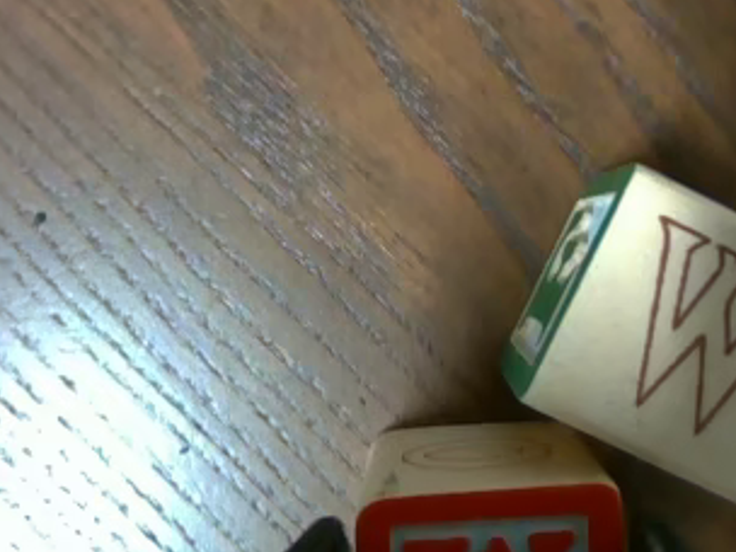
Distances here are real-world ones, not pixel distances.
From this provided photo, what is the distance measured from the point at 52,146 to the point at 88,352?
0.096ft

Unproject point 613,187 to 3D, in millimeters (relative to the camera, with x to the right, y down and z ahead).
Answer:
(29, -10, 89)

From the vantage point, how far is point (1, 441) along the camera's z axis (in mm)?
120

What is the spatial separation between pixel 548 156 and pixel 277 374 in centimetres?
5.0

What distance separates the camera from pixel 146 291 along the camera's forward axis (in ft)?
0.385

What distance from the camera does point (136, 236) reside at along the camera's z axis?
0.117 metres

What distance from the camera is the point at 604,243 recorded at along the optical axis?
0.082 meters

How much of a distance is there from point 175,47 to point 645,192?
0.069 m

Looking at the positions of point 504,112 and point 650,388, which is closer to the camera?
point 650,388

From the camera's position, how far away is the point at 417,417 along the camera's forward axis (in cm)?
11.6

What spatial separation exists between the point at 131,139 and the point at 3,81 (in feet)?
0.062

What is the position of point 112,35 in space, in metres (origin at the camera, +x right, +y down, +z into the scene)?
(-0.035, -0.033, 0.115)

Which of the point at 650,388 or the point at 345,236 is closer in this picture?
the point at 650,388

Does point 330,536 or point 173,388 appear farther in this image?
point 173,388

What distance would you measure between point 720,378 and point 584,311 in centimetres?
1.7

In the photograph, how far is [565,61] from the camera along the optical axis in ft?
0.365

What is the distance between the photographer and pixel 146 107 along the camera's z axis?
116 mm

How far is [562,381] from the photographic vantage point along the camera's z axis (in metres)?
0.084

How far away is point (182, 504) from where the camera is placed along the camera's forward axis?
0.390 feet

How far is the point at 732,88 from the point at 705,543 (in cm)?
6.9

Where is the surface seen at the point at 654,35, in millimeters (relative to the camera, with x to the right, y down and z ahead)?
(42, -35, 110)
